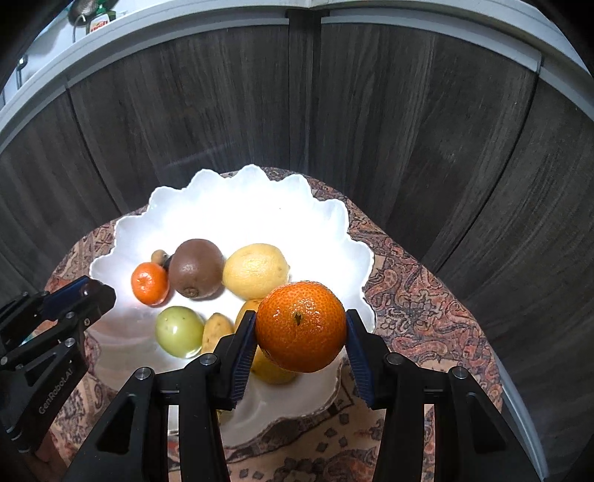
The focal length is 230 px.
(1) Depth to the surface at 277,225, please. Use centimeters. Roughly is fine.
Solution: 26
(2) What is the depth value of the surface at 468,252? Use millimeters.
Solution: 236
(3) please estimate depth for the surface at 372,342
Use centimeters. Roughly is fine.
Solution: 9
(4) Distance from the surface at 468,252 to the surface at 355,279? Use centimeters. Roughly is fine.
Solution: 18
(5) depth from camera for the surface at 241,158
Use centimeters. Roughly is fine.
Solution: 44
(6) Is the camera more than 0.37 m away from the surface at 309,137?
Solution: yes
